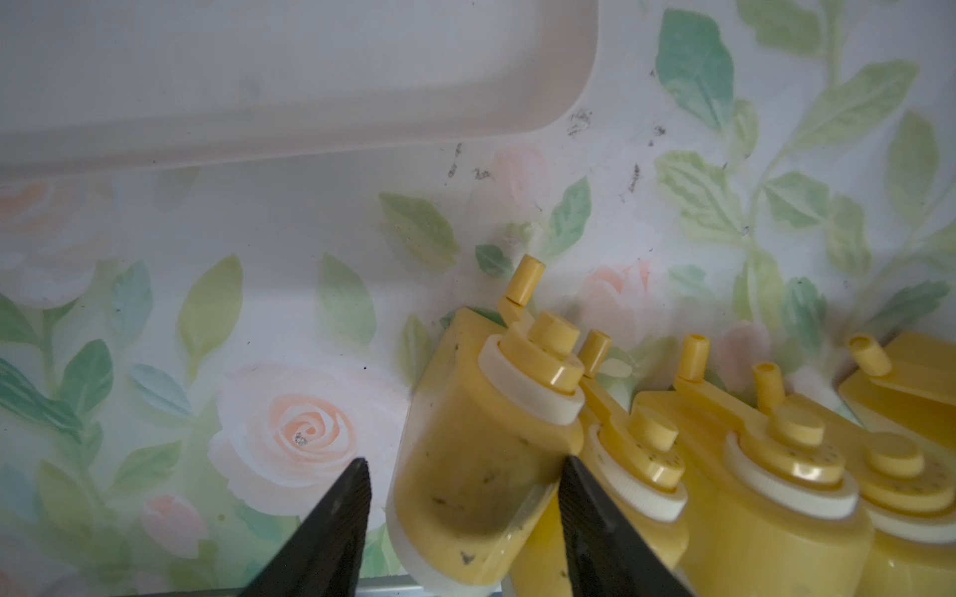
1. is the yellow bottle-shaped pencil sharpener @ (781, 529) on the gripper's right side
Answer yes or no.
yes
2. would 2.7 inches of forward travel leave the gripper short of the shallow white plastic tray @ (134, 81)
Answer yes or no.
yes
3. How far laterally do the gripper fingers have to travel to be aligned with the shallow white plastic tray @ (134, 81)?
5.6 inches to the left
